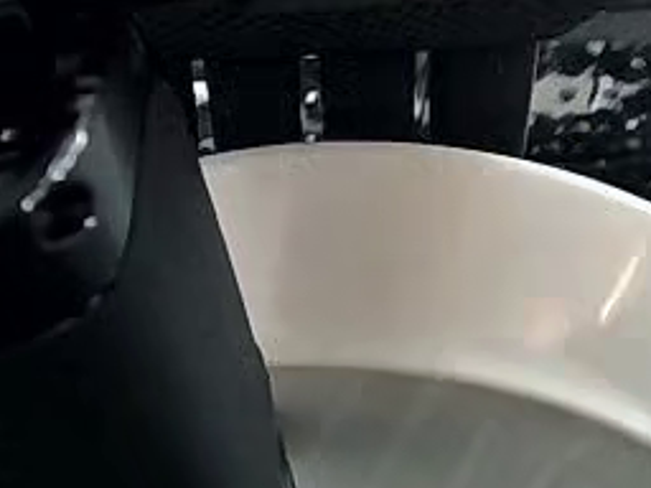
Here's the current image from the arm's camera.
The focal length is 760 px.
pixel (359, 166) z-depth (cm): 12.8
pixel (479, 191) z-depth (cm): 12.6
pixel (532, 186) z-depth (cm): 13.0
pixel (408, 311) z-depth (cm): 12.1
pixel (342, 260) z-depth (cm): 12.4
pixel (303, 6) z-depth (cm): 6.2
